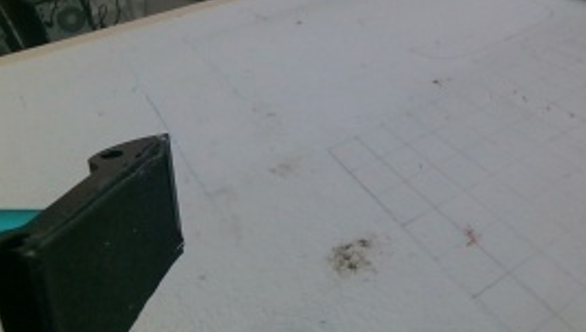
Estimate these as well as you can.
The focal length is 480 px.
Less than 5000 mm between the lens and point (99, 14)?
yes

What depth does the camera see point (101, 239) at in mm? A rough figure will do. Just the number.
72

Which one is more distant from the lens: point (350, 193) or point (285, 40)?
point (285, 40)

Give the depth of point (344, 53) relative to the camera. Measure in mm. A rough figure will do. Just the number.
366

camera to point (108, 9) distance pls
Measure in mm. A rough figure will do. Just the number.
2157

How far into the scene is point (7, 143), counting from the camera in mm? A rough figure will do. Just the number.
330

